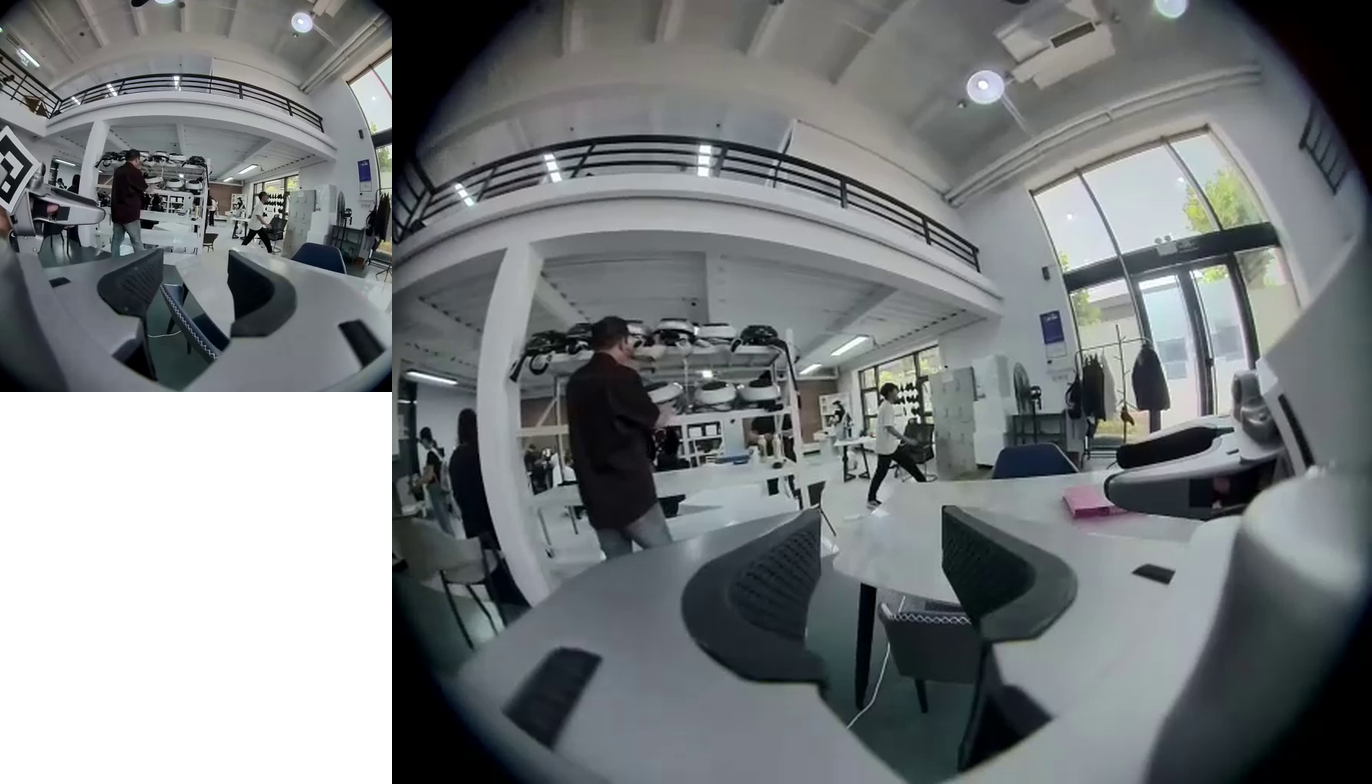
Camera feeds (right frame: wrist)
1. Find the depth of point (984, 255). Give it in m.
The depth is 3.633 m.
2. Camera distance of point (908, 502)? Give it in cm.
About 87.4 cm from the camera.
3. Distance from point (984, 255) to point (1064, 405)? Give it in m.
roughly 2.900 m
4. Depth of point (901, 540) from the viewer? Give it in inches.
23.8 in, roughly.
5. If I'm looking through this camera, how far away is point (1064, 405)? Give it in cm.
Around 286.3 cm.
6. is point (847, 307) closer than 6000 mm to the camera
yes
